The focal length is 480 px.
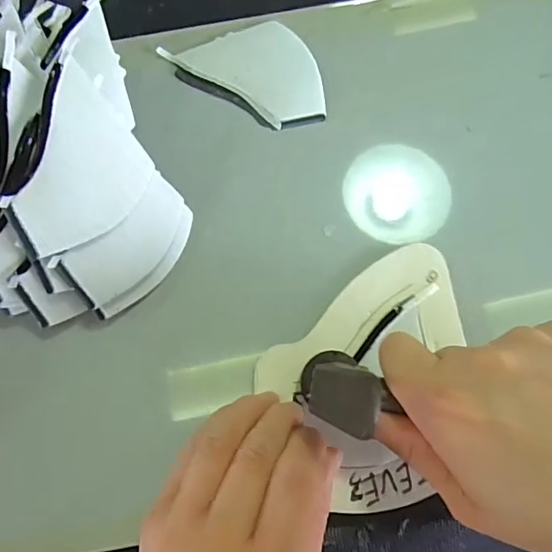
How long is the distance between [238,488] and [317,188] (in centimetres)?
16.2

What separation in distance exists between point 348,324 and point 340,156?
0.324 ft

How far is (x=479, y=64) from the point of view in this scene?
29.2cm

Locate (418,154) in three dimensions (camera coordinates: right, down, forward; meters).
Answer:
(0.082, -0.070, 0.277)

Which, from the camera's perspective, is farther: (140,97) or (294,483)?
(140,97)

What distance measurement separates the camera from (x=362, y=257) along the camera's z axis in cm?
26.1

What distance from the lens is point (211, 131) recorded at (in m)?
0.281

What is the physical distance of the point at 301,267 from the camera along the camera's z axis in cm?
26.1

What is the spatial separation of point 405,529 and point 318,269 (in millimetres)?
138

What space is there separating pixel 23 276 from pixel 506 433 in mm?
221

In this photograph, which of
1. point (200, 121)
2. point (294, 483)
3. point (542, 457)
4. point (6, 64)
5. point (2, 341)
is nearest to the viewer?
point (542, 457)

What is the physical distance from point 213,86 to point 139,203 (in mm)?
95

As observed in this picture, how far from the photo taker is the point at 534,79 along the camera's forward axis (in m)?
0.285

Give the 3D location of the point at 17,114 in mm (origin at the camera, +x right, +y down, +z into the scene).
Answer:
(-124, -78, 231)

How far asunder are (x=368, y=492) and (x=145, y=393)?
121 millimetres

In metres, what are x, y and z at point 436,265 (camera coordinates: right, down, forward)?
(0.085, -0.005, 0.253)

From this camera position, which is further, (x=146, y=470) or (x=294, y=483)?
(x=146, y=470)

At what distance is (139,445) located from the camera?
0.238 metres

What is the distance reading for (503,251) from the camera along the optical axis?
0.255 m

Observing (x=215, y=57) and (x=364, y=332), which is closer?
(x=364, y=332)

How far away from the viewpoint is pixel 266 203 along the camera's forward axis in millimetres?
268

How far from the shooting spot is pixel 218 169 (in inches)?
10.76

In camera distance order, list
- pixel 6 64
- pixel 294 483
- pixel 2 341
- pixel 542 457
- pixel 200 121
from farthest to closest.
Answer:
pixel 200 121
pixel 2 341
pixel 6 64
pixel 294 483
pixel 542 457
